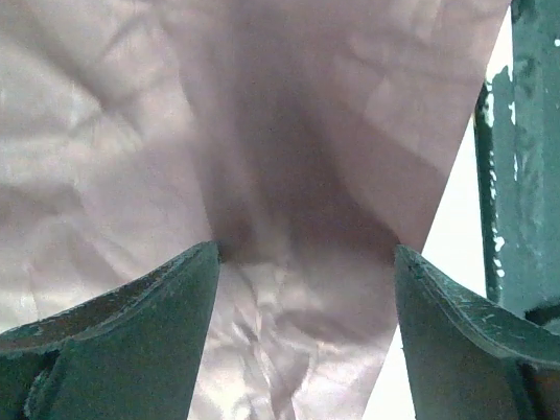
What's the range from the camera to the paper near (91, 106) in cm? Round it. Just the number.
15
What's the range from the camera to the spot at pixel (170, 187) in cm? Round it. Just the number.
16
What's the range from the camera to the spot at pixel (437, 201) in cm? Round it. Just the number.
16
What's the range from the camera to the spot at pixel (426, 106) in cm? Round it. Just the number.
15
